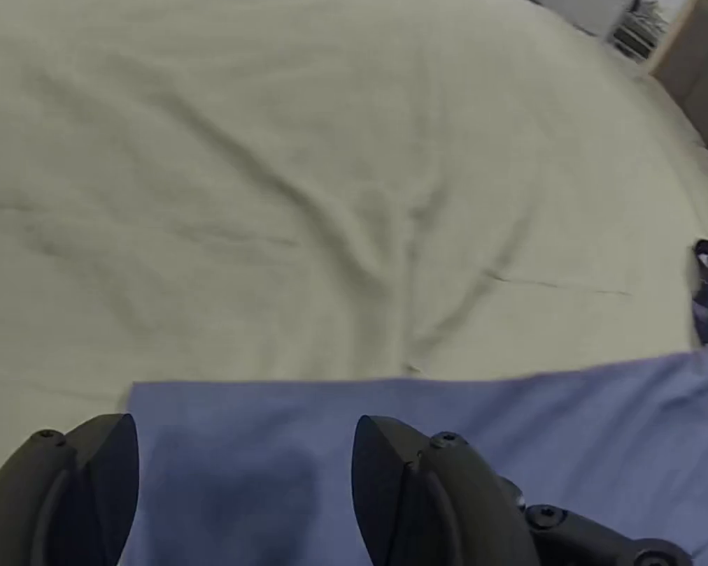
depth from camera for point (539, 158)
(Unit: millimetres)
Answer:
316
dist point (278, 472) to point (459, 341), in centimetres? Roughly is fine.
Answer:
11
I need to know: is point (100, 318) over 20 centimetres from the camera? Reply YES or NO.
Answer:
NO
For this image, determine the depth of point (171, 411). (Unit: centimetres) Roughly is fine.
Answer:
13
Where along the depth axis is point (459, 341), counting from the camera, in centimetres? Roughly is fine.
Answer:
19
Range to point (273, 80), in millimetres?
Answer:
245
